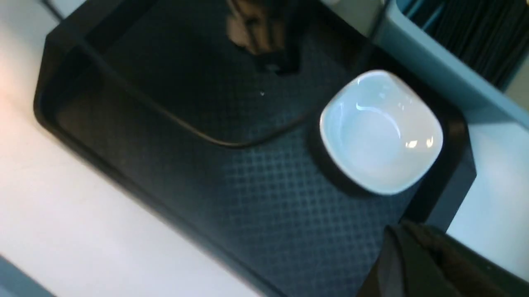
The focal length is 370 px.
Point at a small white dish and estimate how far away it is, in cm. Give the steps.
Pixel: (381, 131)
Edges: (338, 92), (422, 175)
Apparent size = √((422 − 338)² + (175 − 92)²) = 118 px
Physical size ≈ 12.9 cm
Distance = focal length × physical size / apparent size = 370 × 12.9 / 118 = 40.4 cm
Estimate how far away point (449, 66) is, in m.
0.401
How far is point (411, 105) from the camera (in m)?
0.436
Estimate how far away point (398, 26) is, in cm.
40.4
